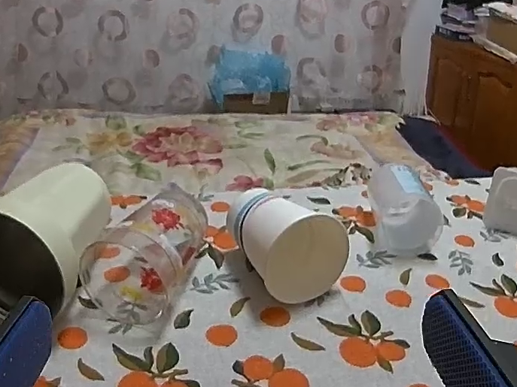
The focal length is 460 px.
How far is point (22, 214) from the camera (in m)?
0.268
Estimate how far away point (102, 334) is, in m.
0.291
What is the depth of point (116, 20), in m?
2.088
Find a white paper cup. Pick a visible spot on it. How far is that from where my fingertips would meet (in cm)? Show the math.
Where the fingertips would meet: at (237, 286), depth ≈ 13.1 cm
White paper cup: at (291, 245), depth ≈ 30.8 cm
Forward = object depth - fingertip depth = 30.8 - 13.1 = 17.7 cm
Right of the fingertips ≈ 3.6 cm
Down from the fingertips ≈ 1.9 cm
Distance = √(forward² + right² + down²) = √(17.7² + 3.6² + 1.9²) = 18.2 cm
